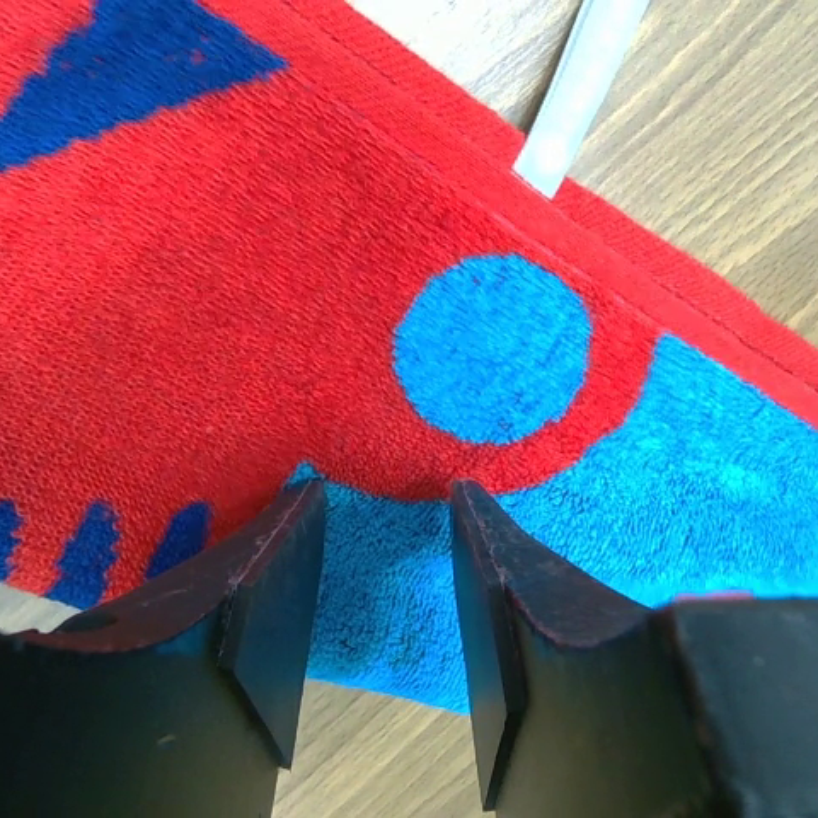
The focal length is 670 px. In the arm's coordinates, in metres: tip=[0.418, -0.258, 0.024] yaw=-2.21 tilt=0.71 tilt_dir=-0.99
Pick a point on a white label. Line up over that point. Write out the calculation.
White label: at (576, 94)
Where the gripper would land: (381, 487)
Error right in the picture: about 0.044 m
Error up in the picture: about 0.085 m
Picture right, in the arm's axes = (cos(yaw), sin(yaw)) = (cos(-2.21), sin(-2.21)) = (-0.597, -0.803)
Picture up, in the arm's axes = (-sin(yaw), cos(yaw)) = (0.803, -0.597)
Move = error right * picture right + error up * picture up = 0.044 * (-0.597, -0.803) + 0.085 * (0.803, -0.597) = (0.042, -0.086) m
New position = tip + move = (0.418, -0.258) + (0.042, -0.086) = (0.460, -0.344) m
Length of the move = sqrt(0.042^2 + (-0.086)^2) = 0.096 m
Lined up before the move (within 0.02 m)? 0.096 >= 0.02, so no
